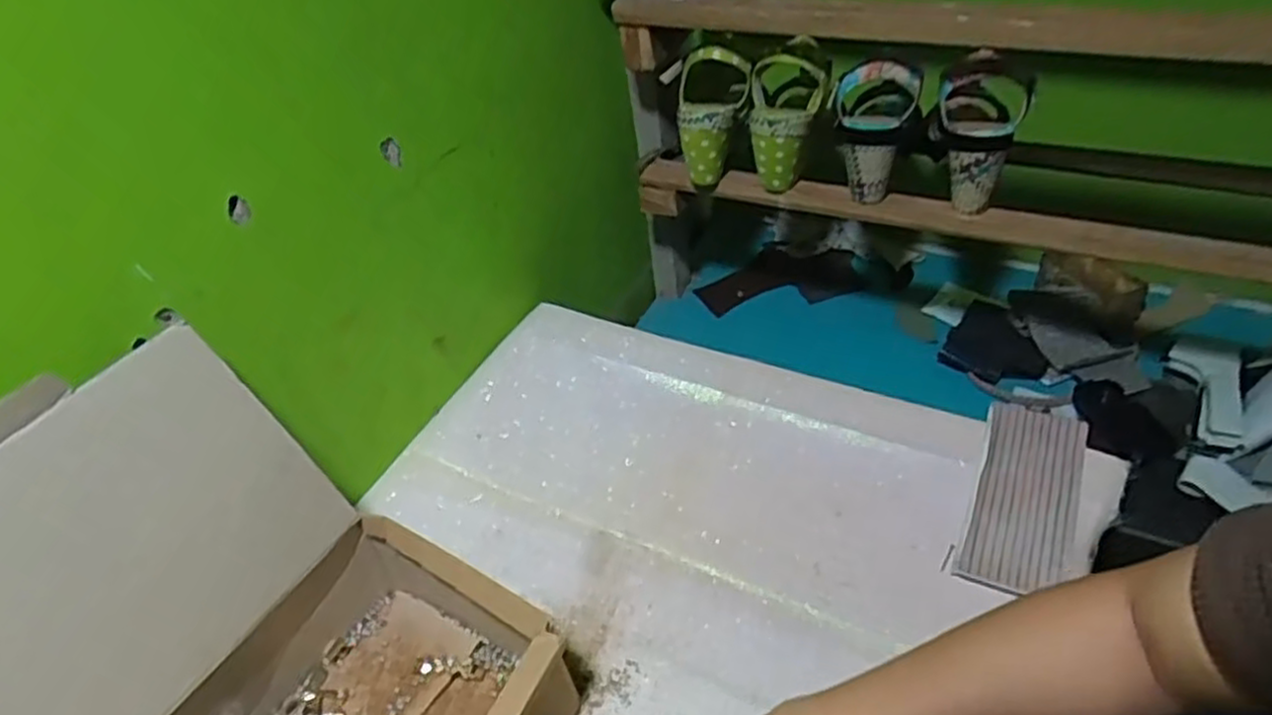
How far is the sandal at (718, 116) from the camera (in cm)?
83.2
